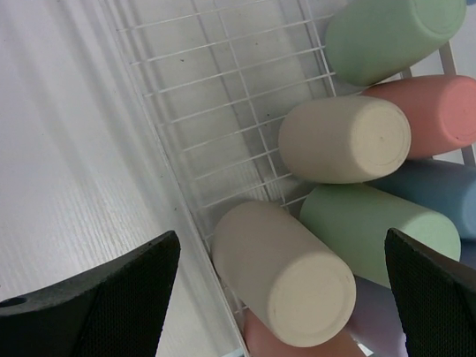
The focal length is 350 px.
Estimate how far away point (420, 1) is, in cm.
23.5
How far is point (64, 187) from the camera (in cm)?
29.8
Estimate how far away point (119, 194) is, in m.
0.313
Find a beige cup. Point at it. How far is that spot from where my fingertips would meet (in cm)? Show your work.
Where the fingertips would meet: at (279, 236), depth ≈ 14.9 cm
Beige cup: at (294, 284), depth ≈ 20.3 cm
Ahead = object depth - fingertip depth = 20.3 - 14.9 = 5.4 cm
Right of the fingertips ≈ 0.8 cm
Down from the fingertips ≈ 3.5 cm
Straight-line distance = √(ahead² + right² + down²) = √(5.4² + 0.8² + 3.5²) = 6.5 cm
